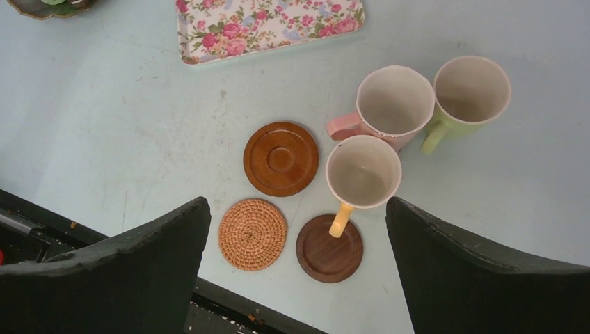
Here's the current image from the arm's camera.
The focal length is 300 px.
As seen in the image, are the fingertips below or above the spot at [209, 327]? above
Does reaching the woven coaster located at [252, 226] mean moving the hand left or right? left
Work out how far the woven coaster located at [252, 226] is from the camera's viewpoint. 42.1cm
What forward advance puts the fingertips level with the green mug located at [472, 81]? 22.2cm
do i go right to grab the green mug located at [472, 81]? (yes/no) yes
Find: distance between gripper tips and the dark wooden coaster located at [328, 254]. 27.4cm
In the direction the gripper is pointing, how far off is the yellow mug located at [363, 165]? 17.6cm
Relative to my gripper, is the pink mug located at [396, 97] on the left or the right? right
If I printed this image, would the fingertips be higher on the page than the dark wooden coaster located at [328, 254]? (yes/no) yes
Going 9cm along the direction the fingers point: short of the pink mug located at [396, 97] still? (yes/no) yes
